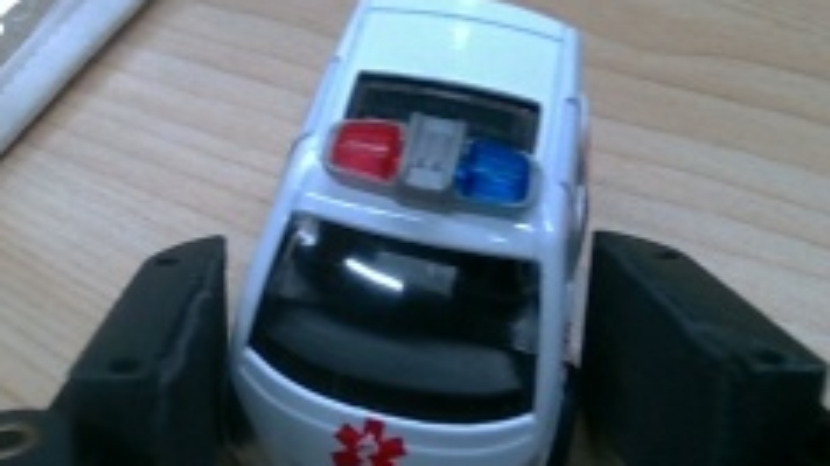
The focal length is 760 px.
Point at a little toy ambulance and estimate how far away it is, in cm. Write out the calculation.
Position in the image: (400, 390)
Opposite edges: (256, 252), (574, 274)
Span in the image = √((574 − 256)² + (274 − 252)²) = 319 px
True span ≈ 3.2 cm
Distance = focal length × true span / span in the image = 760 × 3.2 / 319 = 7.6 cm
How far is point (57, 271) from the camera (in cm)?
12.0
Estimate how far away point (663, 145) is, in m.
0.131
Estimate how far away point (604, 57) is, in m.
0.142
